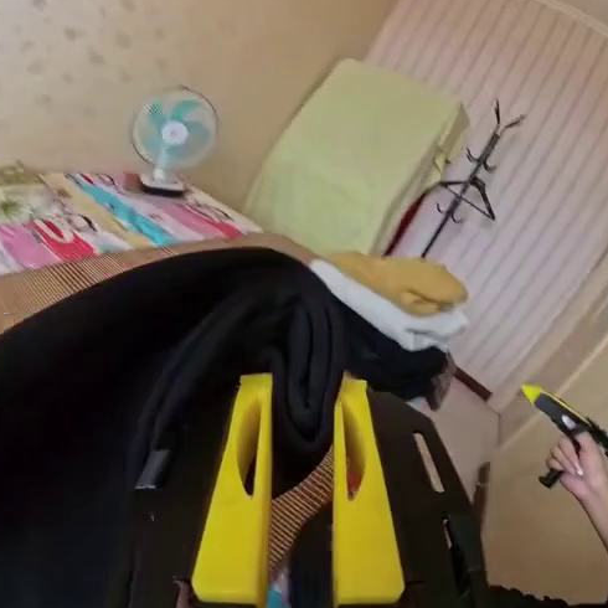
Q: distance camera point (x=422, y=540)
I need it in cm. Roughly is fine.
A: about 6 cm
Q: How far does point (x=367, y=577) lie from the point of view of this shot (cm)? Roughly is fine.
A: about 5 cm
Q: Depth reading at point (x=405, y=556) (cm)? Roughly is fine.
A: about 6 cm
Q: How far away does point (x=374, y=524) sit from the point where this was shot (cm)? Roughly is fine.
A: about 6 cm
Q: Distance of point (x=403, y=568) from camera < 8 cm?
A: yes
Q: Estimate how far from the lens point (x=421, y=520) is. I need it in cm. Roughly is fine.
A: about 7 cm
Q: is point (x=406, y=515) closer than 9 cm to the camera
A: yes
